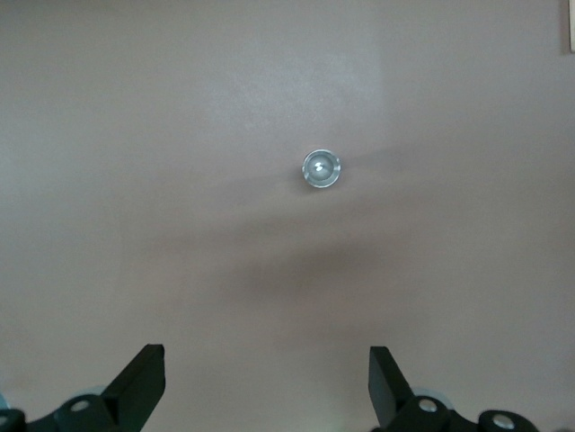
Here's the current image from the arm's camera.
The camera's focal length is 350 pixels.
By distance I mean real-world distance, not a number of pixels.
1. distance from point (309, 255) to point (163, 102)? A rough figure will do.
34 cm
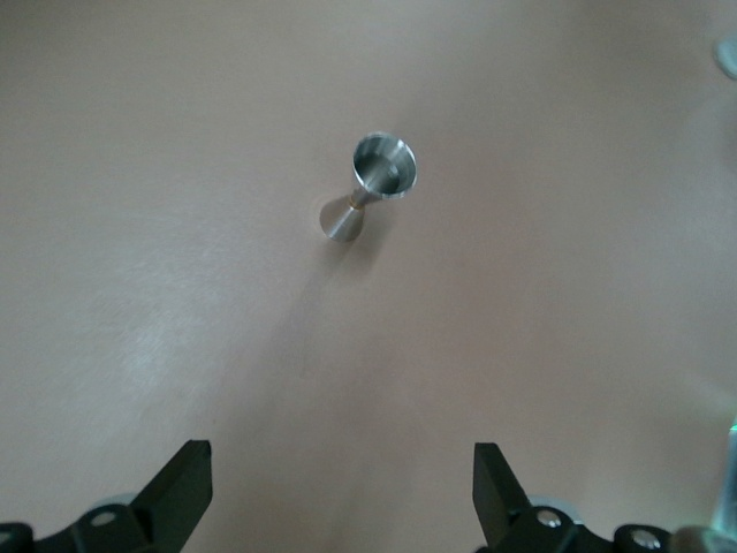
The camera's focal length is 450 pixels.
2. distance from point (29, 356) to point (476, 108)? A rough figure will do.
47 cm
